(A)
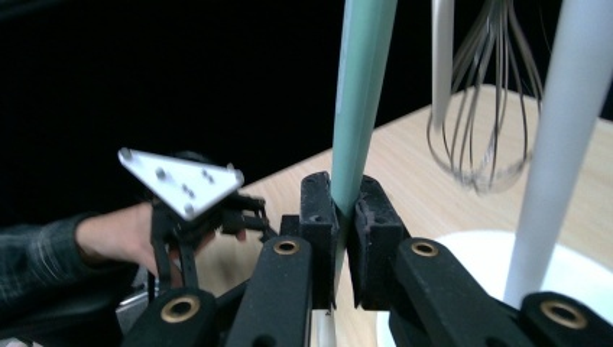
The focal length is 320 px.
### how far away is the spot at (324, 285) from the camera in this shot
0.079 metres

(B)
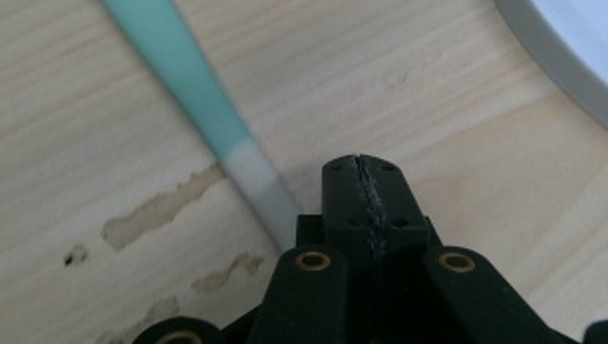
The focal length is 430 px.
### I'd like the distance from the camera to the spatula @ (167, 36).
0.129 metres

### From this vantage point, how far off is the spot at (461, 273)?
0.068 metres

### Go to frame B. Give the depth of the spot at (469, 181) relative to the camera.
0.117 metres

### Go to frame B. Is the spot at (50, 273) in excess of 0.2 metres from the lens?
no

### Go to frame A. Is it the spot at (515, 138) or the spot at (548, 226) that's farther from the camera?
the spot at (515, 138)

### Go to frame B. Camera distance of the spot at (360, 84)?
0.126 metres

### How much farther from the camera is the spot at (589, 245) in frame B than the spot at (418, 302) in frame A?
0.051 metres

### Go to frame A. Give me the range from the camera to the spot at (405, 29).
1.147 metres

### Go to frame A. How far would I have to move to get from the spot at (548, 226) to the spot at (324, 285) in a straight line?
0.143 metres

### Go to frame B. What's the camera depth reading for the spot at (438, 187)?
0.116 metres

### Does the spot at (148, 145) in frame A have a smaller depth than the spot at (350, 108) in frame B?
no

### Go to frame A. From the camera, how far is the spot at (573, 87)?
0.116 metres

